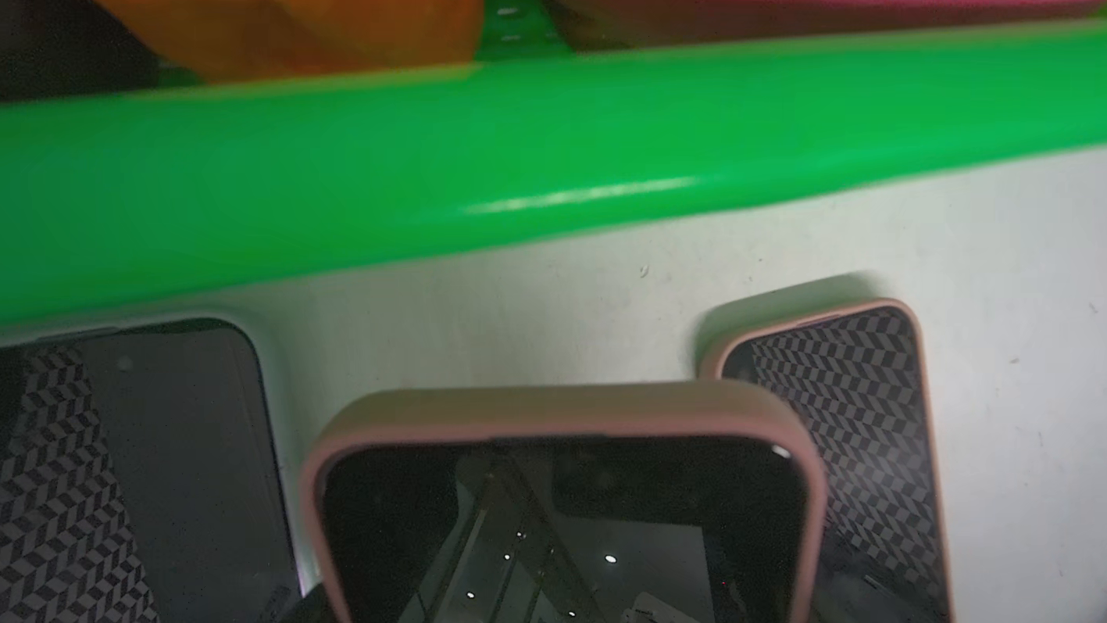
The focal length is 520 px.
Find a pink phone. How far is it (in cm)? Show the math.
Pixel: (591, 486)
Edges: (321, 569), (817, 555)
Size in the image = √((817 − 321)² + (569 − 555)²) = 496 px
Actual size ≈ 6.8 cm
Depth = focal length × actual size / size in the image = 520 × 6.8 / 496 = 7.1 cm
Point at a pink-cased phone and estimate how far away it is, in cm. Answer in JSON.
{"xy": [695, 408], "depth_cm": 6.6}
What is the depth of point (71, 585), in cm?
12.1
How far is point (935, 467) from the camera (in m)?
0.17
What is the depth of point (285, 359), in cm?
13.5
